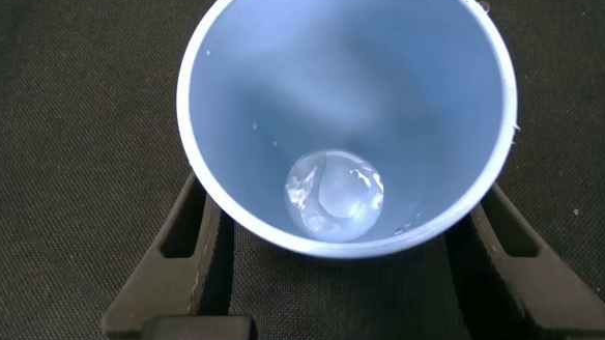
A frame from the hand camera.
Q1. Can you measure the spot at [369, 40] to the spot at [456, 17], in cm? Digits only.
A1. 2.8

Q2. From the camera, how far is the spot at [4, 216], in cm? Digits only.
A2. 17.8

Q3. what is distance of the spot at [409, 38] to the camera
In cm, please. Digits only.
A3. 9.7

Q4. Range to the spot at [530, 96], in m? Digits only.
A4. 0.179

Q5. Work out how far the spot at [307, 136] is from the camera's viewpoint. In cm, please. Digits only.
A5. 14.4

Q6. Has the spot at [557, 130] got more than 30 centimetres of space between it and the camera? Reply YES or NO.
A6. NO.

